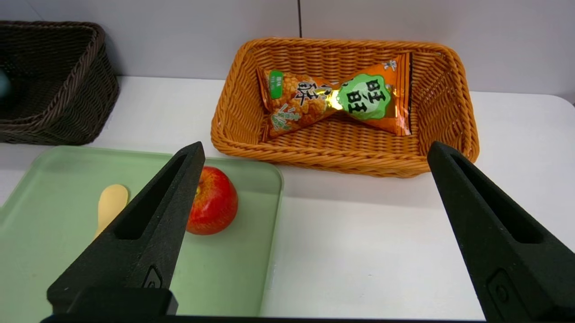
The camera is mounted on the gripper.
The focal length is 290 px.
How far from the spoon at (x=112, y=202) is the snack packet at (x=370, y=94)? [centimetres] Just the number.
37
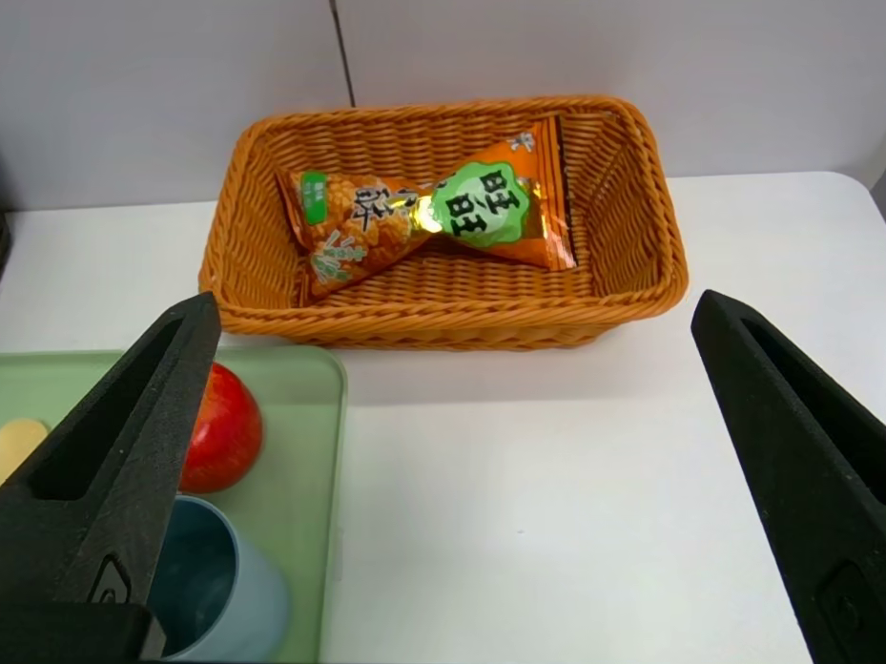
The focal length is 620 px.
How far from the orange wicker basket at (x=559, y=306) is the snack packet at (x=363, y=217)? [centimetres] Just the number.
15
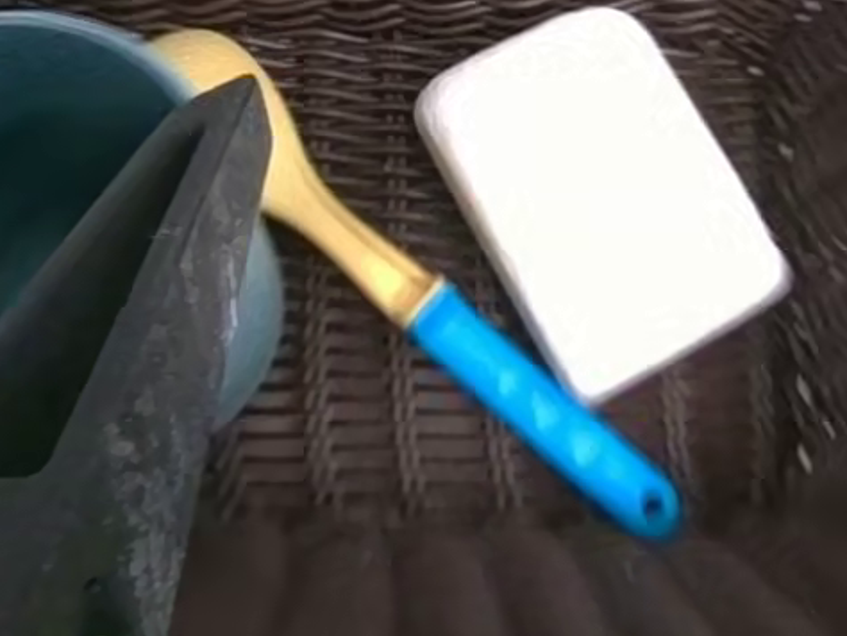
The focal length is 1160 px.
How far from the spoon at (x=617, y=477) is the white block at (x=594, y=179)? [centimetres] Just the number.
7
